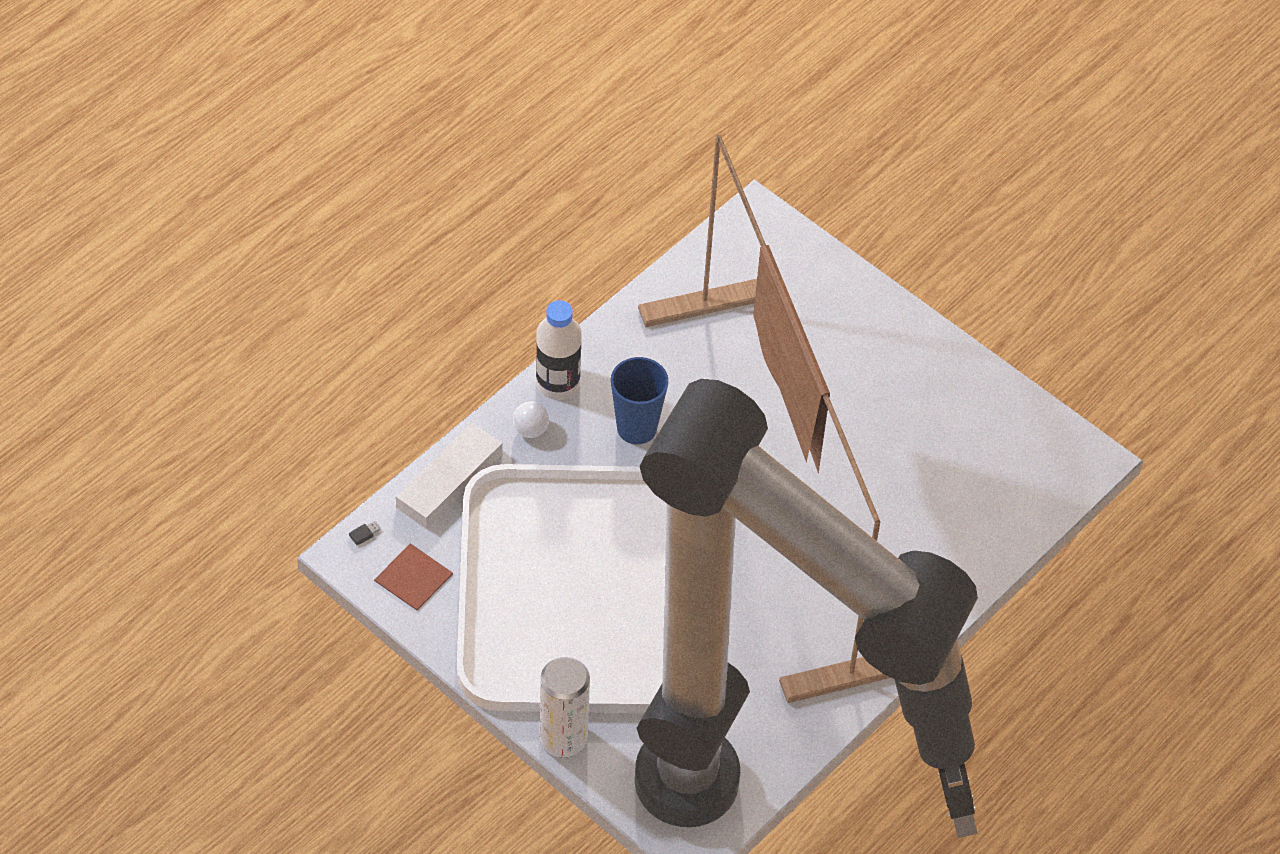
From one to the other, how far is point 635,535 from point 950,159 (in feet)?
4.79

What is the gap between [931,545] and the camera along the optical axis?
3.58 m

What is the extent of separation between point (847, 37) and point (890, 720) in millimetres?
1260

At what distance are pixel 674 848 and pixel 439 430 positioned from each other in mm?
1287

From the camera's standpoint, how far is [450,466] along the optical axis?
11.802ft

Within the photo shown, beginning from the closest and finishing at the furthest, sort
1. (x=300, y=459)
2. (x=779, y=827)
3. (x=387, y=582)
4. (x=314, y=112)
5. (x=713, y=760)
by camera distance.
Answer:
1. (x=713, y=760)
2. (x=387, y=582)
3. (x=779, y=827)
4. (x=300, y=459)
5. (x=314, y=112)

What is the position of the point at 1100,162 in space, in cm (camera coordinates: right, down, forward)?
(72.0, -41.4, 484.6)

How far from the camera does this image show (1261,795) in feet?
13.79

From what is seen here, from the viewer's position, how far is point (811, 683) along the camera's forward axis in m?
3.46

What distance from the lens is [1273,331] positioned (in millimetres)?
4664

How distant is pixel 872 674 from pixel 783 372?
13.93 inches

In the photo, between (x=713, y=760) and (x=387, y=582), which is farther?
(x=387, y=582)

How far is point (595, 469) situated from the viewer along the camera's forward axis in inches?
141.97

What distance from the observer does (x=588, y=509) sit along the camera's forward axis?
3.59 meters

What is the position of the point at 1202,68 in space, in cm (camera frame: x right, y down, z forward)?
(90.1, -57.5, 496.7)

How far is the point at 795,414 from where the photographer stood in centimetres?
341.8

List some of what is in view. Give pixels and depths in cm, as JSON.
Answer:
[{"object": "bottle", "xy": [558, 352], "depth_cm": 361.0}, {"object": "block", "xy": [448, 475], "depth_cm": 359.0}]

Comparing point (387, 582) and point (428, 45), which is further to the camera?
point (428, 45)
